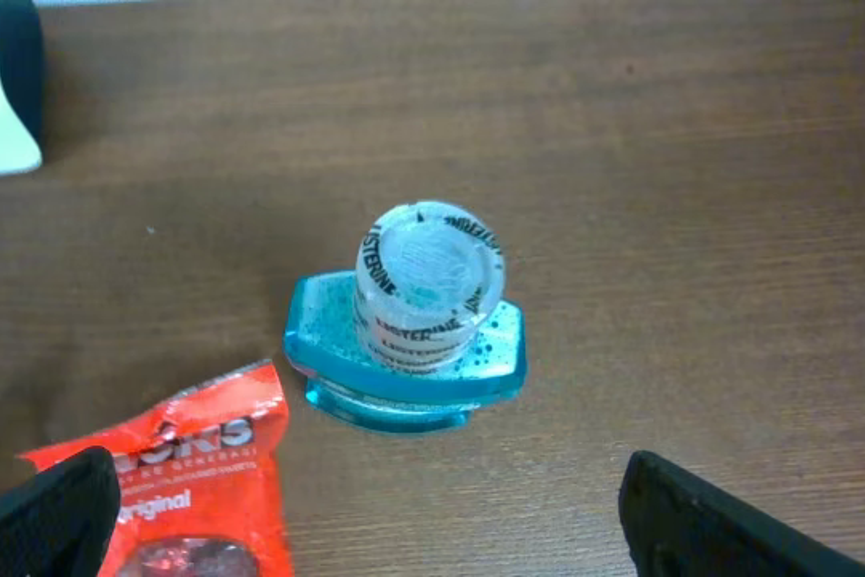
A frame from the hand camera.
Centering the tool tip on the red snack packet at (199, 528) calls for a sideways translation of 0.069 metres left.
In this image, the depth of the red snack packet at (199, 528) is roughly 0.212 metres.
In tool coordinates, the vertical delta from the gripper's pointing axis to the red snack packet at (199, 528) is 0.107 metres down.
